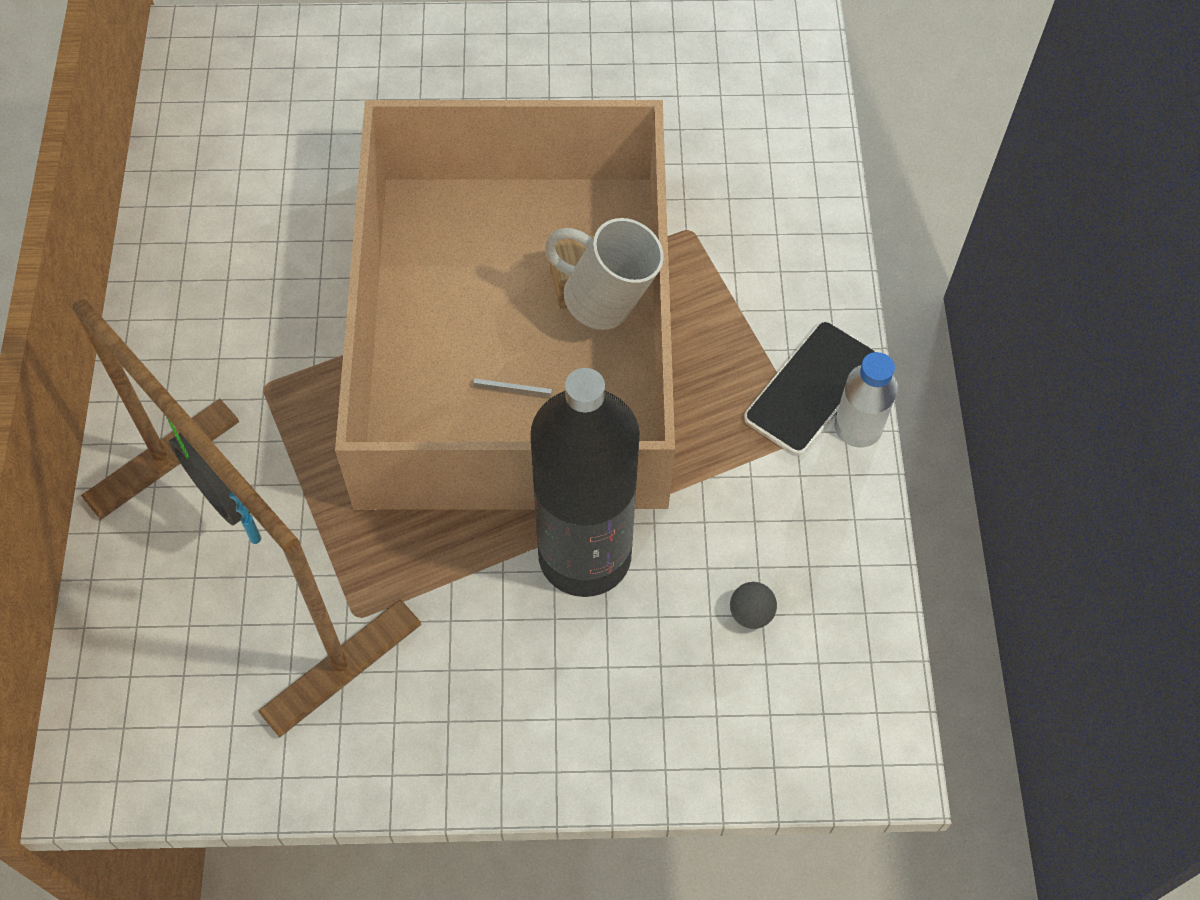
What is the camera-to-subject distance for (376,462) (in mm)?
1354

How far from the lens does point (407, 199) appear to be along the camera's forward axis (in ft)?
5.28

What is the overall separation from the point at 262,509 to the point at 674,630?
42.6 centimetres

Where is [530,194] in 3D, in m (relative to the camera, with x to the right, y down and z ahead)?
(-0.074, -0.273, 1.613)

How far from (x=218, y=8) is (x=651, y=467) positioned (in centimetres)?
80.6

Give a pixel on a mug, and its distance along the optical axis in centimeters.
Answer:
(598, 285), 141.4 centimeters

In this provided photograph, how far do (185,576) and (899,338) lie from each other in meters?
1.26

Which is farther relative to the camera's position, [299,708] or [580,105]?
[580,105]

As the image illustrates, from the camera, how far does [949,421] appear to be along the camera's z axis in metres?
2.23

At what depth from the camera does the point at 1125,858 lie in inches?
63.04

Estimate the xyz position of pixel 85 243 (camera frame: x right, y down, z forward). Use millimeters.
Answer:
(-507, -204, 1490)

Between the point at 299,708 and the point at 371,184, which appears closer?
the point at 299,708

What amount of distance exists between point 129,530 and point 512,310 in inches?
17.03

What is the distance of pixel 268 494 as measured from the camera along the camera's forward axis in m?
1.45

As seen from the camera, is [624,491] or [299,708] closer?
[624,491]

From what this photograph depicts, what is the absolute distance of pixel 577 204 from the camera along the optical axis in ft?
5.27

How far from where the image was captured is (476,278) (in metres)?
1.56

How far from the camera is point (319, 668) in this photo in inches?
53.21
